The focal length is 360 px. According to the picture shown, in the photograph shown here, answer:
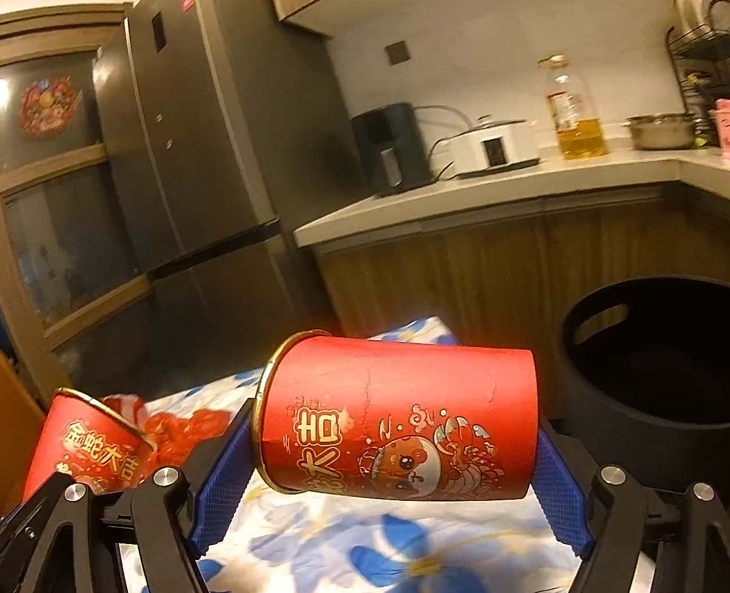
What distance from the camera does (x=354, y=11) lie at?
0.999m

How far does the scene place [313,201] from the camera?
105.9 cm

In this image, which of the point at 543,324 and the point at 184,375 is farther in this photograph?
the point at 184,375

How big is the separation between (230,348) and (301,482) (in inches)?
43.86

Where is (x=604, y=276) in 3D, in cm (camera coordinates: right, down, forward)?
(54.3, -5.3, 68.3)

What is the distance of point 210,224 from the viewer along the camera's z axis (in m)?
0.929

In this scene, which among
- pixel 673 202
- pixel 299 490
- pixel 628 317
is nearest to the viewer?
pixel 299 490

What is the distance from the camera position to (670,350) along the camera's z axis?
278mm

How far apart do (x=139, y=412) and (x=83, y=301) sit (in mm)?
1071

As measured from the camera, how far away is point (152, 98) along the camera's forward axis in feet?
2.745

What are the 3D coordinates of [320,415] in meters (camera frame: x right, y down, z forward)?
(-0.013, 0.034, 0.099)

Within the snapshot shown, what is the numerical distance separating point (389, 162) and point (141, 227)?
90.2cm

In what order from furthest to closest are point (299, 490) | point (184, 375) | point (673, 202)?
point (184, 375) → point (673, 202) → point (299, 490)

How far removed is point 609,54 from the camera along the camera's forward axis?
2.661 ft

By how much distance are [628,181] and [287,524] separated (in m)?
0.810

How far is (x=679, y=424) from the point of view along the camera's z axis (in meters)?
0.126

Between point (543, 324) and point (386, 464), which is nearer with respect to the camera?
point (386, 464)

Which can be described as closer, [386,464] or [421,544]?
[386,464]

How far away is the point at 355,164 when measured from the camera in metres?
1.314

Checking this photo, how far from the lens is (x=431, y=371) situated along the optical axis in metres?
0.104

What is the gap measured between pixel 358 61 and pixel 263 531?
149.9cm

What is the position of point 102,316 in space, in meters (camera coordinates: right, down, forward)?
(-0.988, 0.063, 1.073)

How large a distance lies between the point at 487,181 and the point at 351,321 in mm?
547
